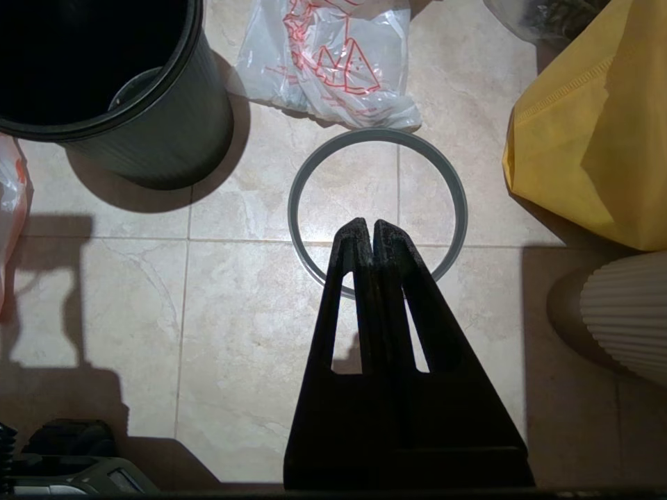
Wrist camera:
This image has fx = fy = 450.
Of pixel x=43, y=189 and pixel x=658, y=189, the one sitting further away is pixel x=43, y=189.
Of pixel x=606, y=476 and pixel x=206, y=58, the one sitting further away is pixel x=606, y=476.
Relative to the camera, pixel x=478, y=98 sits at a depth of 26.0 inches.
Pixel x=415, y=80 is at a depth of 26.2 inches.
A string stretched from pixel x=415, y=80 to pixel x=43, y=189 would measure 22.8 inches.
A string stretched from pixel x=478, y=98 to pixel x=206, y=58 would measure 15.7 inches.
